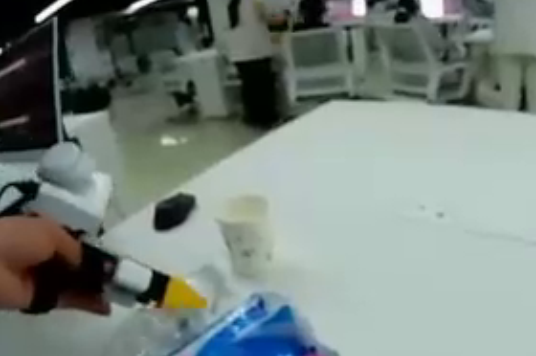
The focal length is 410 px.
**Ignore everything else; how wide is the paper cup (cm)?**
~5.4 centimetres

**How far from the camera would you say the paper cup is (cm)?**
~50.6 centimetres

